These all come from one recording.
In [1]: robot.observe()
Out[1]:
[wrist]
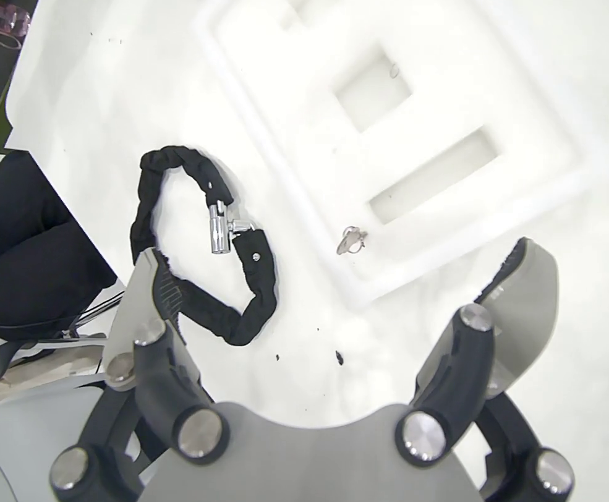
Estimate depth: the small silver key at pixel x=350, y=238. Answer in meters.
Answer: Approx. 0.239 meters.
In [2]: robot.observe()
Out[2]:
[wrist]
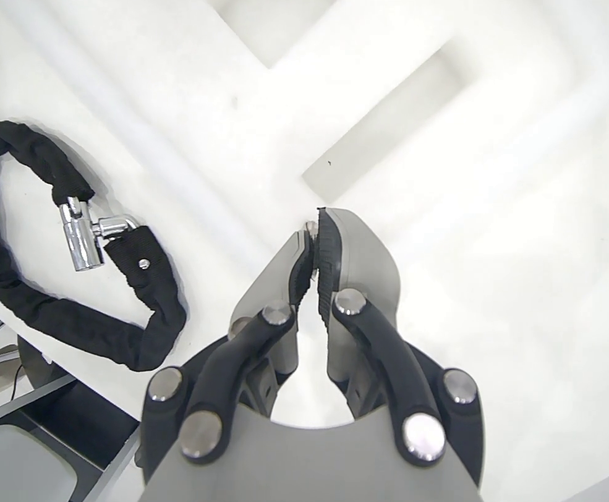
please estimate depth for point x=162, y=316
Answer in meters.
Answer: Approx. 0.246 meters.
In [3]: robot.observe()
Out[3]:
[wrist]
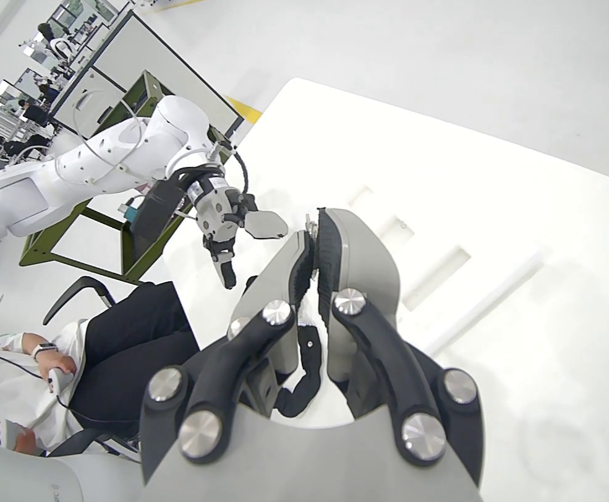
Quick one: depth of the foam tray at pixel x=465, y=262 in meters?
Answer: Approx. 0.336 meters.
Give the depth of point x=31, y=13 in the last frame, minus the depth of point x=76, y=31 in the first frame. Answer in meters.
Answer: 3.995 meters.
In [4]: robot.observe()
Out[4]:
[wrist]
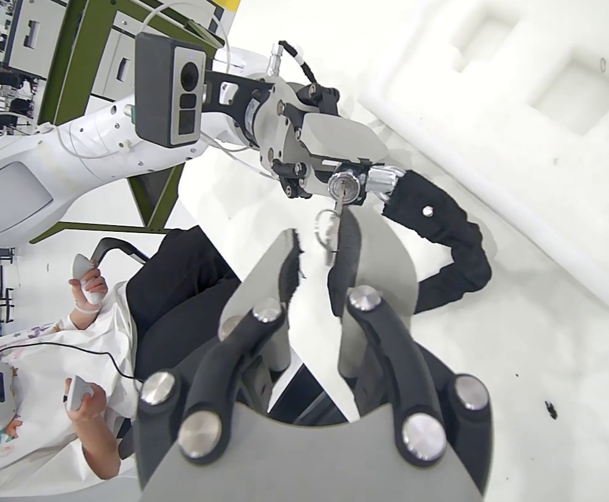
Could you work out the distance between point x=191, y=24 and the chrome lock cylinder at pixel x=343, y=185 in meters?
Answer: Approx. 0.987 meters.
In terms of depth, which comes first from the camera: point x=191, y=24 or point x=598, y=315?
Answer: Point x=598, y=315.
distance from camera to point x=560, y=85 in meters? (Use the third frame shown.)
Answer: Approx. 0.900 meters.
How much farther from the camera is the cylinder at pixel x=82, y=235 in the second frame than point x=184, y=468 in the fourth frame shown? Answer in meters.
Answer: 0.156 meters.
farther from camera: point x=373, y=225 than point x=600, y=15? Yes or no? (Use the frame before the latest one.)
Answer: No.
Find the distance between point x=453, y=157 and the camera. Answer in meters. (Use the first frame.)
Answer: Approx. 0.201 meters.
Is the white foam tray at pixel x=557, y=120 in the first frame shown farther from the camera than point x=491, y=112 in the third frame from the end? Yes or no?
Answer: Yes.
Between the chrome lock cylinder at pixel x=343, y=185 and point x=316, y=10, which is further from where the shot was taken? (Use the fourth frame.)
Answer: Point x=316, y=10.
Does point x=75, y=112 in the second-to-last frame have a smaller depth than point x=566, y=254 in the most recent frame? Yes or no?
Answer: No.
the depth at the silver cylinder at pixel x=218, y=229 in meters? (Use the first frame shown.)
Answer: Approx. 0.298 meters.
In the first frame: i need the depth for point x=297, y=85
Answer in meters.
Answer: Approx. 0.236 meters.
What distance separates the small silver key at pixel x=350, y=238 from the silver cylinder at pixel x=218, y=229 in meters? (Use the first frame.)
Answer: Approx. 0.137 meters.
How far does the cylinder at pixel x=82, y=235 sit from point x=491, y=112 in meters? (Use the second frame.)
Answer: Approx. 0.270 meters.
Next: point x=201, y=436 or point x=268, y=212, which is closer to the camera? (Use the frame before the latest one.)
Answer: Point x=201, y=436.
